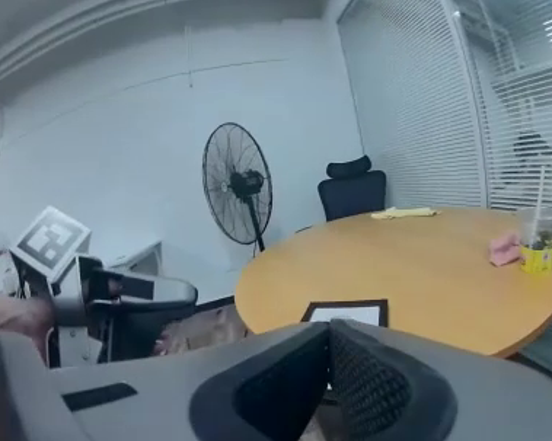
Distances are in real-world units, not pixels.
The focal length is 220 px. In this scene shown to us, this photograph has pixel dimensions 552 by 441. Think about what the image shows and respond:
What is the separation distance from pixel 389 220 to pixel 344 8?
181.9cm

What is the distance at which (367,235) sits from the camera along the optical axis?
776 millimetres

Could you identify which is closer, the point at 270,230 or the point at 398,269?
the point at 398,269

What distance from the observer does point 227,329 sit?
5.523 feet

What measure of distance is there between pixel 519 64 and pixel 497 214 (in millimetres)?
605

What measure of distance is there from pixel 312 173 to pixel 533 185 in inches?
62.50

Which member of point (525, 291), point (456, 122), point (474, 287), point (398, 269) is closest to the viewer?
point (525, 291)

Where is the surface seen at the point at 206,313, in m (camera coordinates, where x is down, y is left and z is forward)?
(0.851, 0.667, 2.011)

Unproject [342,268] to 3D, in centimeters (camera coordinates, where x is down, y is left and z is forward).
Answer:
(13.1, -17.5, 56.4)

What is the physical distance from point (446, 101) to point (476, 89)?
6.92 inches

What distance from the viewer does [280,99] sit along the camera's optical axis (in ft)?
5.991

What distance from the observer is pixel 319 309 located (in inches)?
15.77

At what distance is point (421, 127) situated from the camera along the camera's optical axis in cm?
99.0

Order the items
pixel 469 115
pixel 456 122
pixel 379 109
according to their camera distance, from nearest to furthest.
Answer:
pixel 469 115 → pixel 456 122 → pixel 379 109

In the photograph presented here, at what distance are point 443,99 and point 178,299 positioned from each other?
1256 mm

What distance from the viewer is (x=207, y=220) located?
6.401 ft

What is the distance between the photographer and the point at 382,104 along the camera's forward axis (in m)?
1.288

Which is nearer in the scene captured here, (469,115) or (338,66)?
(469,115)

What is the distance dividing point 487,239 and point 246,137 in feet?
4.609

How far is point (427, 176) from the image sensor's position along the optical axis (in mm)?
1046

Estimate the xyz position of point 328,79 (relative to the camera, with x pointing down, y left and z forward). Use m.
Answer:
(-1.320, -0.431, 1.788)

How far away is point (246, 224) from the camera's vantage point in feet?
5.185

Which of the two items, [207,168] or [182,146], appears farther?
[182,146]
